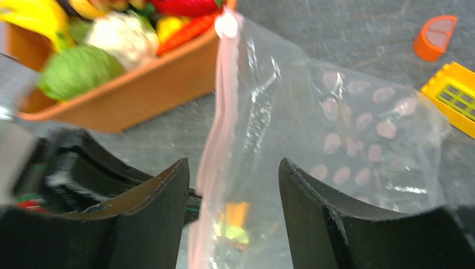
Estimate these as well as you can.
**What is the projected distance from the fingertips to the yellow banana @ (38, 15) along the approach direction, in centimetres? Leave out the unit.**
31.1

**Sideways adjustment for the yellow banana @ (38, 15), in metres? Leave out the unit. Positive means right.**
-0.315

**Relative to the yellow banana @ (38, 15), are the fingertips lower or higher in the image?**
Lower.

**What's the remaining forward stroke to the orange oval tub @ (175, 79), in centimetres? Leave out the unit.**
21.4

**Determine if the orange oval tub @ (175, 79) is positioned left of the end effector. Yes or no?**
Yes.

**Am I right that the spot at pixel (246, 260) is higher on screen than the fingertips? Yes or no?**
No.

